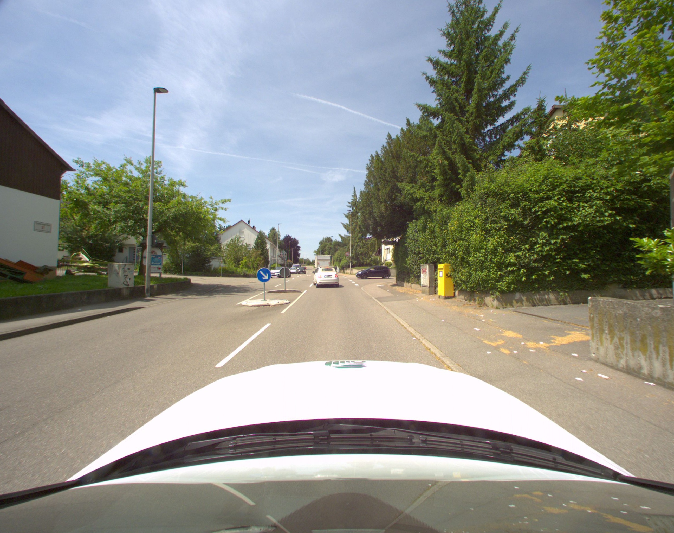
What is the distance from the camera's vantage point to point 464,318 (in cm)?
645

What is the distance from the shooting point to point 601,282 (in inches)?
286

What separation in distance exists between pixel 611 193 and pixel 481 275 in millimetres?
3929

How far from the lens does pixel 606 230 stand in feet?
23.6

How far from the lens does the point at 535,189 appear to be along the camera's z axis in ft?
24.1

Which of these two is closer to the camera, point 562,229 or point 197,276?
point 562,229

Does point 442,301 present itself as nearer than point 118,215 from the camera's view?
Yes

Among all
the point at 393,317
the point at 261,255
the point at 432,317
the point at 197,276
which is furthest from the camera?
the point at 261,255

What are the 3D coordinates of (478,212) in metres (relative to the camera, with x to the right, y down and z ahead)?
(4.31, -1.62, 7.95)

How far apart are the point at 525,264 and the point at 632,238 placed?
4098mm

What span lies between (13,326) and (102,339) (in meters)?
2.88

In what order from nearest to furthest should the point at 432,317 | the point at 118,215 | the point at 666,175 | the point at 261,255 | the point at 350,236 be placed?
the point at 666,175 → the point at 432,317 → the point at 118,215 → the point at 261,255 → the point at 350,236

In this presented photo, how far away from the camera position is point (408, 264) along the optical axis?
13.3m

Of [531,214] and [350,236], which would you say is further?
[350,236]

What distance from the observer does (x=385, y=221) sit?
1352 centimetres

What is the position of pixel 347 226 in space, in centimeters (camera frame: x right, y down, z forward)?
(111, -689, 4607)

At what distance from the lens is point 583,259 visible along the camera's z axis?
23.8ft

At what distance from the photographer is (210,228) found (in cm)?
1663

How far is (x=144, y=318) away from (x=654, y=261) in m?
11.0

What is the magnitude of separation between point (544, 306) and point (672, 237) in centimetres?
454

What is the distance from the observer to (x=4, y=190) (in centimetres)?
967

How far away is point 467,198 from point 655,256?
21.9ft

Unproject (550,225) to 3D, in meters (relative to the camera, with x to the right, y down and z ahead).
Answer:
(5.92, -1.11, 7.17)
